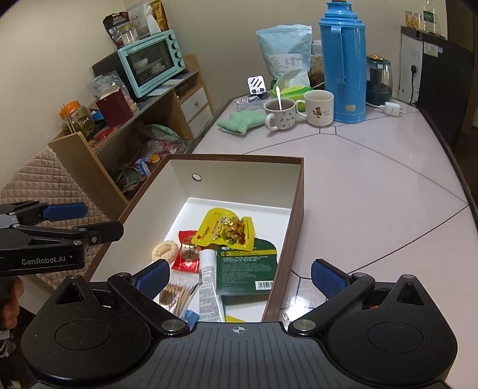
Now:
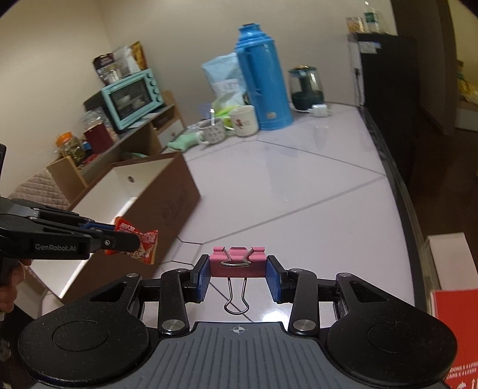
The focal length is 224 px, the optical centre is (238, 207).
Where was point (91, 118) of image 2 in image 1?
[104, 83]
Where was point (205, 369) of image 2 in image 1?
on the gripper
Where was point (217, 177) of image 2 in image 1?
[311, 181]
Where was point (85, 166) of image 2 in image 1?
[100, 143]
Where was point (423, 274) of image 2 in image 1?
out of view
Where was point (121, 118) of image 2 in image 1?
[139, 84]
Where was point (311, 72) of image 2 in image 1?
[386, 66]
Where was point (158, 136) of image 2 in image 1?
[181, 105]
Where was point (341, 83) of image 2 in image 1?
hidden
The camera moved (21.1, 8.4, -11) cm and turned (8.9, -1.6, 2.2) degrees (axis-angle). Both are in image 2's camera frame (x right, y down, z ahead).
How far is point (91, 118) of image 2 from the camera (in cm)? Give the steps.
Same point in image 1: (104, 83)
Lens distortion: too large to triangulate
Depth by eye ≈ 102.0 cm
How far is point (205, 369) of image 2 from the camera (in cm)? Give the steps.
Same point in image 1: it moves with the camera, so can't triangulate
Depth by eye ≈ 4.1 cm
